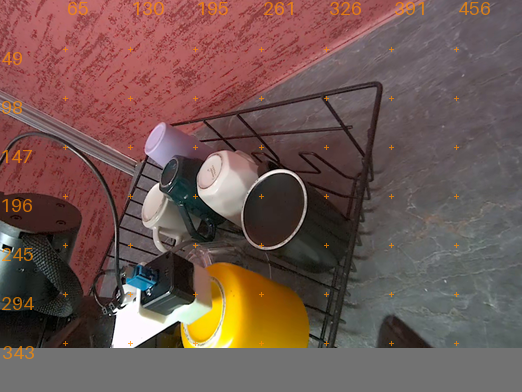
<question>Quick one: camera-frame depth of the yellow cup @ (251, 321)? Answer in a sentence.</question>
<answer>Seen from the camera, the yellow cup @ (251, 321) lies at a depth of 22.7cm.</answer>
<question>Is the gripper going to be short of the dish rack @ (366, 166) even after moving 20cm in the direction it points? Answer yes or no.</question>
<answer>no</answer>
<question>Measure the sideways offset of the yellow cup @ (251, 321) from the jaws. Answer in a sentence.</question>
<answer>To be in line with the yellow cup @ (251, 321), the fingertips should slide 1.9cm to the right.</answer>
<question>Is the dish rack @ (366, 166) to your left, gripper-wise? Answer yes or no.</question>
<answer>no</answer>
